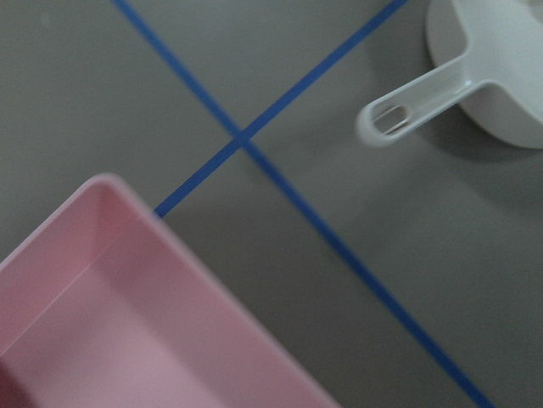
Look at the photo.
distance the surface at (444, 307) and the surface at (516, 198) Around 122mm.
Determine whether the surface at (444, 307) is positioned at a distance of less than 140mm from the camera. No.
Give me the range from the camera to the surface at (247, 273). Around 339mm.
